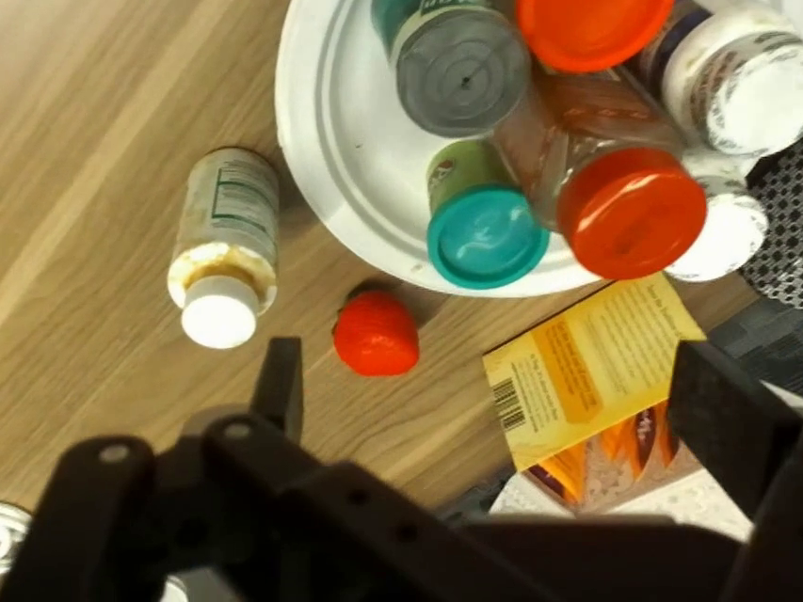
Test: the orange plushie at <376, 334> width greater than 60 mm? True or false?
false
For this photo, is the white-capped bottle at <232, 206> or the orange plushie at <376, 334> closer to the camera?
white-capped bottle
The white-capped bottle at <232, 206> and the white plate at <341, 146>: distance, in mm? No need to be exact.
59
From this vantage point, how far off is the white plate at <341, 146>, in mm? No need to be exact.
302
